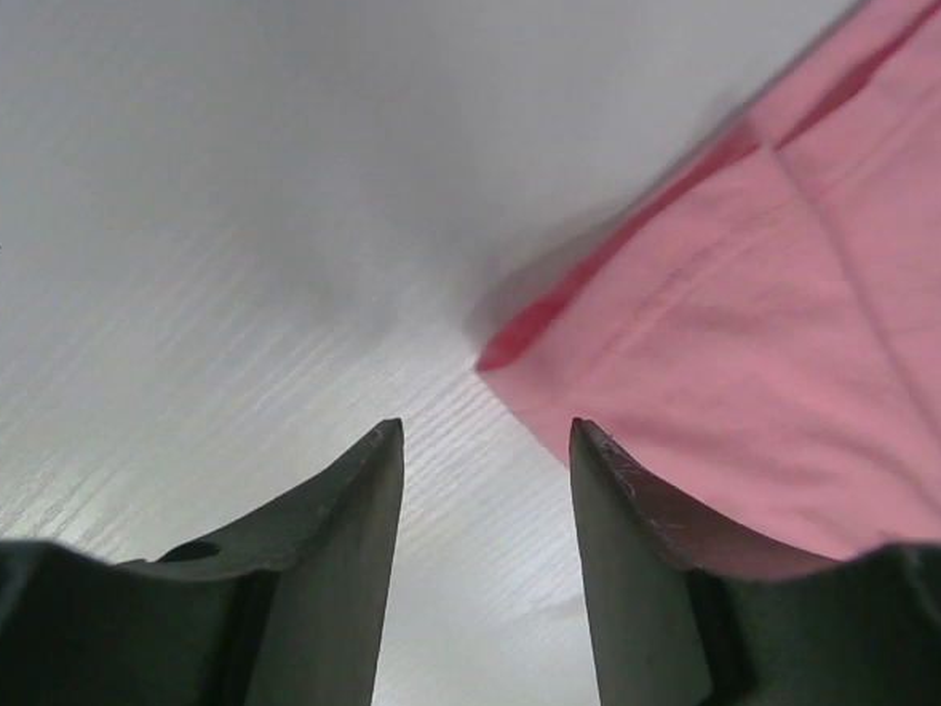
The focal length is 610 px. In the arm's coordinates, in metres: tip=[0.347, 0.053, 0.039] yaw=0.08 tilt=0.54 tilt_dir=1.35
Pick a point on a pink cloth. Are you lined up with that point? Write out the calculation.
Pink cloth: pixel (780, 334)
Spot straight below the gripper: (465, 392)
Error right in the image: about 0.095 m
Error up in the image: about 0.013 m
Image right, in the arm's axes = (cos(yaw), sin(yaw)) = (cos(0.08), sin(0.08)) = (0.997, 0.080)
Image up, in the arm's axes = (-sin(yaw), cos(yaw)) = (-0.080, 0.997)
Move = error right * image right + error up * image up = 0.095 * (0.997, 0.080) + 0.013 * (-0.080, 0.997) = (0.094, 0.021) m
Target = tip + move = (0.347, 0.053) + (0.094, 0.021) = (0.441, 0.074) m
Distance to move = sqrt(0.094^2 + 0.021^2) = 0.096 m
Lined up (within 0.02 m)? 0.096 >= 0.02, so no
